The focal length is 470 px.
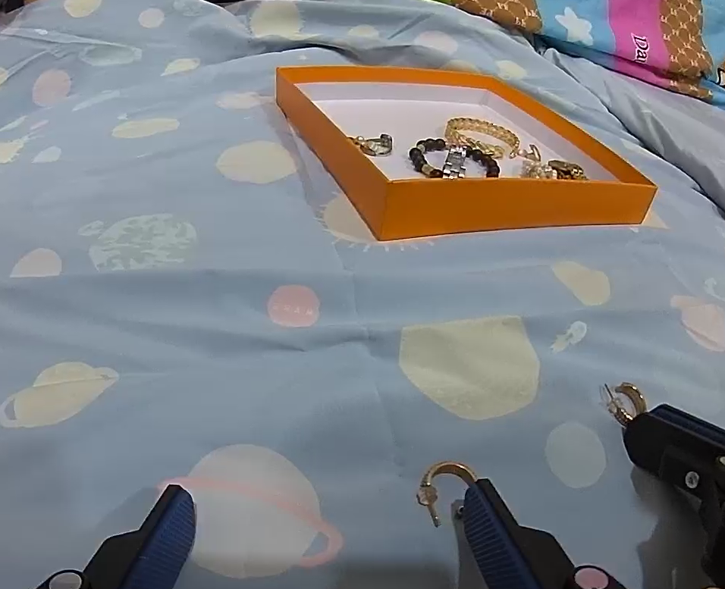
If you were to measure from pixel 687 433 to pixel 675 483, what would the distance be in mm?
16

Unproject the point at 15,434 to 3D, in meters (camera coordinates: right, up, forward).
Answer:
(-0.116, -0.043, 0.119)

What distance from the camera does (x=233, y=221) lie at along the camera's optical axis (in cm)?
21.6

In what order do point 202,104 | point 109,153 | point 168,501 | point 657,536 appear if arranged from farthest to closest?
point 202,104
point 109,153
point 657,536
point 168,501

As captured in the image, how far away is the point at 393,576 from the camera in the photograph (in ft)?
0.347

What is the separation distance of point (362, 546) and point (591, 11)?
757 millimetres

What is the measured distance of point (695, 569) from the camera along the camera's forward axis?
0.352ft

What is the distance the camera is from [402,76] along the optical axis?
37.4 cm

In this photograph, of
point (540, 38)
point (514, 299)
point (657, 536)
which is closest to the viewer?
point (657, 536)

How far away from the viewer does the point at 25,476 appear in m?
0.109

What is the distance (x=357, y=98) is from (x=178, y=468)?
0.334 m

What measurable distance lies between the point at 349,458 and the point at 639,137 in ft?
1.651

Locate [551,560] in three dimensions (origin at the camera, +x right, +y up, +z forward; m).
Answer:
(0.039, -0.051, 0.076)

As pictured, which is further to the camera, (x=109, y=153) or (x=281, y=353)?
(x=109, y=153)

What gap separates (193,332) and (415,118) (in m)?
0.266

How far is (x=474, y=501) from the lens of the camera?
107 mm

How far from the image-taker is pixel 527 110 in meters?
0.371

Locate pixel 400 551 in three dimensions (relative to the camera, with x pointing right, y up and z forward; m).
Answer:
(0.011, -0.068, 0.111)

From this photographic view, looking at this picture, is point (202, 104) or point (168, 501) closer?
point (168, 501)

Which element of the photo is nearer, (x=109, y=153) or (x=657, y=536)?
(x=657, y=536)

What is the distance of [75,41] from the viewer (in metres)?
0.397

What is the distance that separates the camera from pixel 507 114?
1.288 ft

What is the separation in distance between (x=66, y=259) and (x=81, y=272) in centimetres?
1.6
